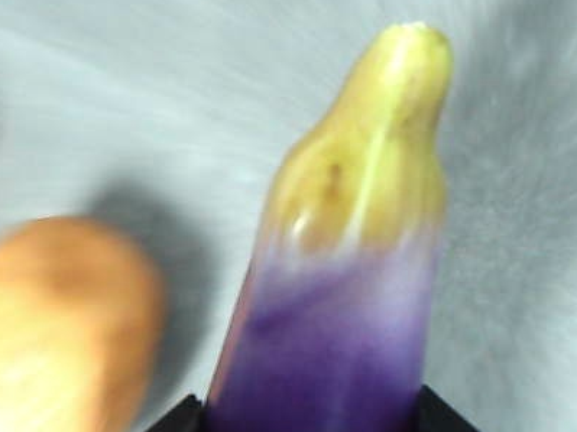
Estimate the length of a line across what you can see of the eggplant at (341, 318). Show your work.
Physical size ~ 3.2 cm
Edge pixels: (236, 307), (427, 327)
Size in pixels = sqrt((427 - 236)**2 + (327 - 307)**2) = 192 px
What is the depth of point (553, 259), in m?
0.173
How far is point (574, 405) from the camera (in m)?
0.178
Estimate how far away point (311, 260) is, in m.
0.100
